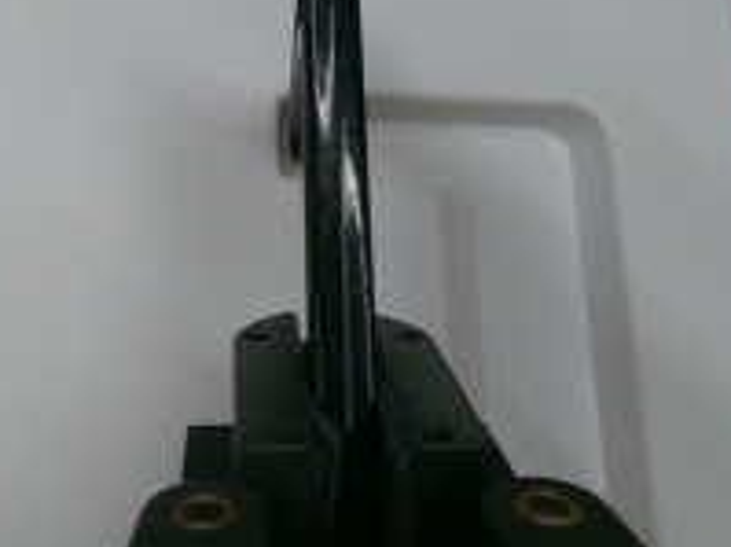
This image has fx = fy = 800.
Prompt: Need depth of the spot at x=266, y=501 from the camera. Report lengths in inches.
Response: The camera is 2.9 inches from the spot at x=266, y=501.

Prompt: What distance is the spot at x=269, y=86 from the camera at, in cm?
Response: I'd say 17.2 centimetres.

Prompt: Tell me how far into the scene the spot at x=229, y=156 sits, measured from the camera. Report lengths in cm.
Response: Its depth is about 16.6 centimetres.

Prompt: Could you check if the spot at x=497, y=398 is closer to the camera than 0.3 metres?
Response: yes

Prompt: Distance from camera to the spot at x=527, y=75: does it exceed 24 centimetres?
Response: no

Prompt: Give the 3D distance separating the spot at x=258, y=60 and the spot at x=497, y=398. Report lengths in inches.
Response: It's about 3.4 inches.

